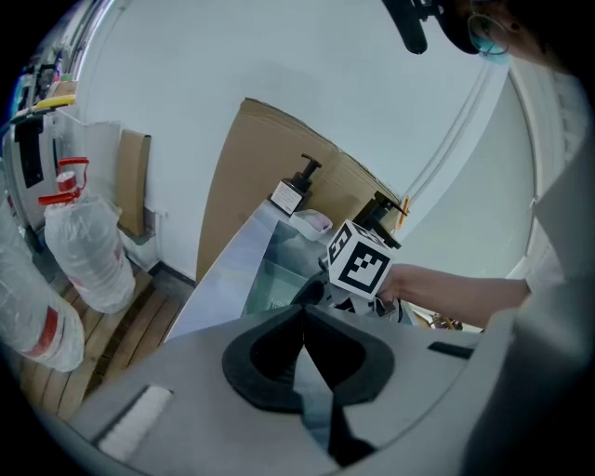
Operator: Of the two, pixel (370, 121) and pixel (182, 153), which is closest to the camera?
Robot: pixel (370, 121)
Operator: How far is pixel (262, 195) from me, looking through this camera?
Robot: 419 millimeters
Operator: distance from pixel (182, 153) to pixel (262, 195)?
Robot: 340 millimeters
